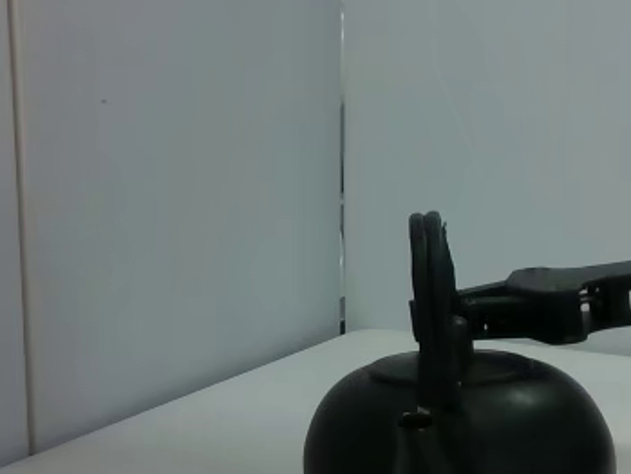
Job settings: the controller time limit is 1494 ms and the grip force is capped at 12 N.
Q1. how far away is the teapot at pixel (465, 467) from the point at (203, 447)
Roughly is fine.
A1. 0.26m

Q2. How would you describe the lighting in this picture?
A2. Dim and slightly cool

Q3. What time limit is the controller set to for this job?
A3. 1494 ms

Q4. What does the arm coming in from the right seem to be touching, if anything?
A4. The top of a black teapot

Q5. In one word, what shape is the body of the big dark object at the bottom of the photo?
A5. Round

